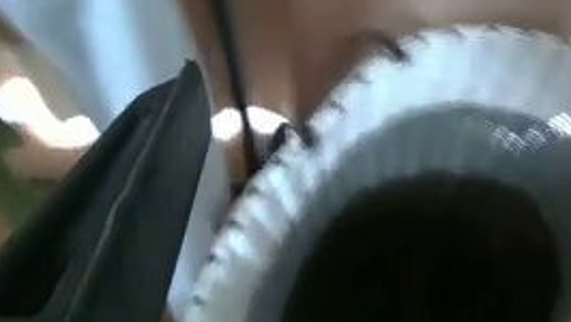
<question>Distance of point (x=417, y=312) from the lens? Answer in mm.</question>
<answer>around 897 millimetres</answer>
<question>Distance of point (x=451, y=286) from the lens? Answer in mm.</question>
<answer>around 906 millimetres</answer>
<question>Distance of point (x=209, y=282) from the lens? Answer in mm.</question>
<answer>around 580 millimetres</answer>
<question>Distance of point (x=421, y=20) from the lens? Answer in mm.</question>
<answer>around 752 millimetres</answer>
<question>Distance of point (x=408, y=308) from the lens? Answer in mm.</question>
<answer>around 898 millimetres</answer>
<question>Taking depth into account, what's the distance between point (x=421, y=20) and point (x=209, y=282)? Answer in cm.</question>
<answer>around 37.0 centimetres</answer>
